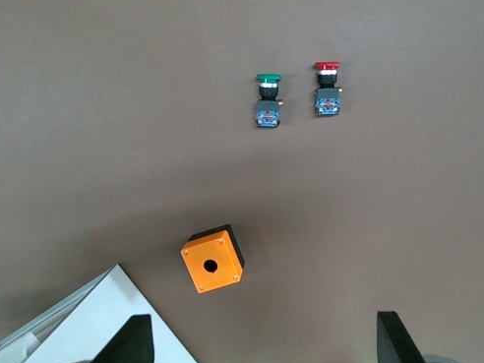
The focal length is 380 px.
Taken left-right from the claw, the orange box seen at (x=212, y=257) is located 0.105 metres left.
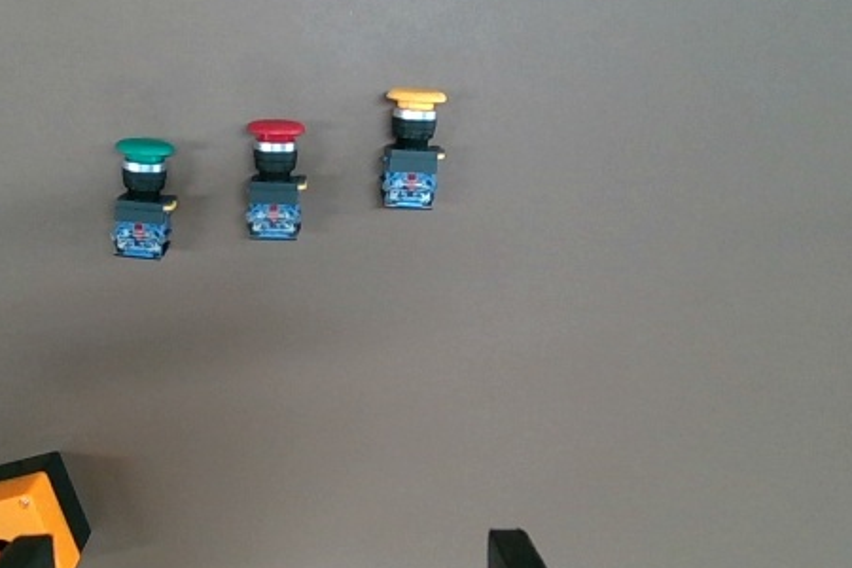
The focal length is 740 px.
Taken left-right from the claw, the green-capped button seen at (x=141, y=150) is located 0.103 metres left.
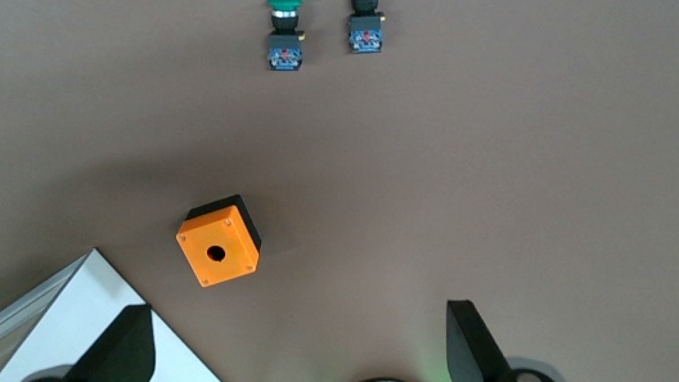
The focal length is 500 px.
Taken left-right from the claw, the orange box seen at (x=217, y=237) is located 0.121 metres left.
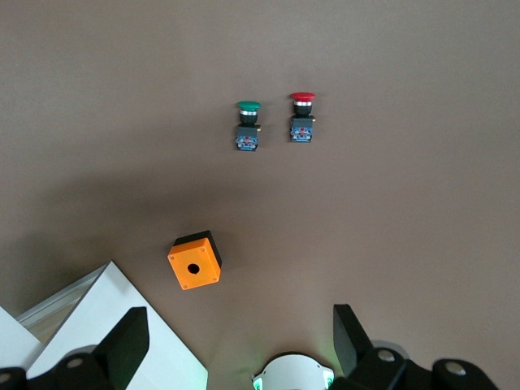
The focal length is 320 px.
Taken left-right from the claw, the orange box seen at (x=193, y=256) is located 0.106 metres left.
